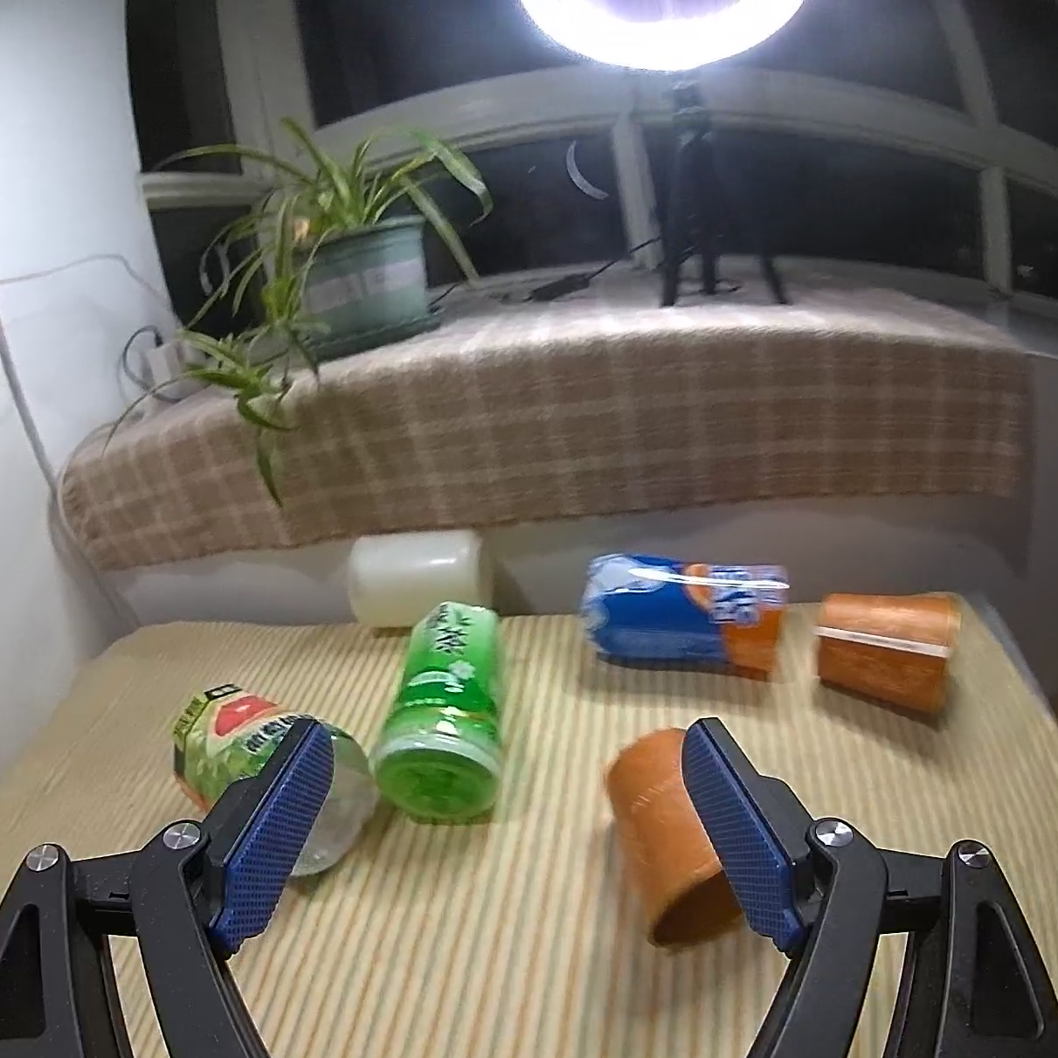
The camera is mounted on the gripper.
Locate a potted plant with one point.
<343, 261>
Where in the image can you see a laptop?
No laptop visible
